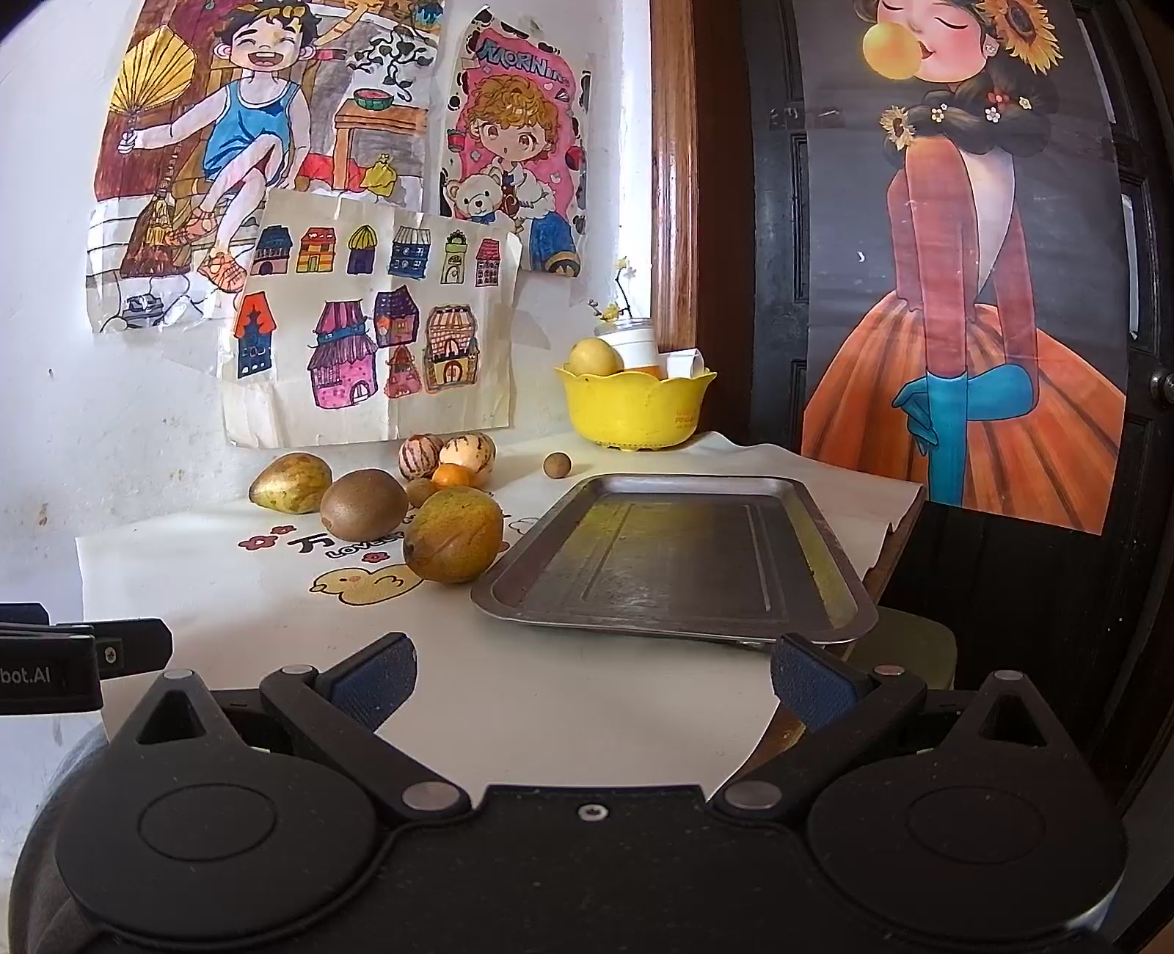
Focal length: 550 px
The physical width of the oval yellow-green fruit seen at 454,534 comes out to 5.6cm.
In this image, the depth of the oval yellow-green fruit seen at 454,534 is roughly 29.3cm.
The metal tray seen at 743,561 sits 34.8cm from the camera.
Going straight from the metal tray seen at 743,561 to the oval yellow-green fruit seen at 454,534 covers 18.3cm.
